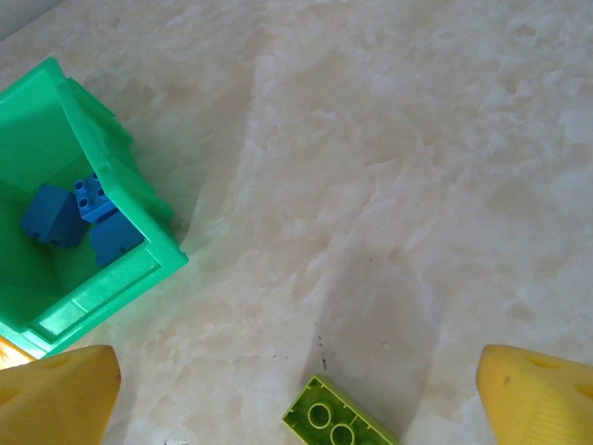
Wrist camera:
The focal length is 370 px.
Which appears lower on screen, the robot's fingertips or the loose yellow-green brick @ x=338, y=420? the loose yellow-green brick @ x=338, y=420
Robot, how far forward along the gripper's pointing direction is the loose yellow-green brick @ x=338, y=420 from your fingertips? 7 cm
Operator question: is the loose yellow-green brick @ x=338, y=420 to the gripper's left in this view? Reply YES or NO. NO
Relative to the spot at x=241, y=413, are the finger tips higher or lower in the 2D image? higher
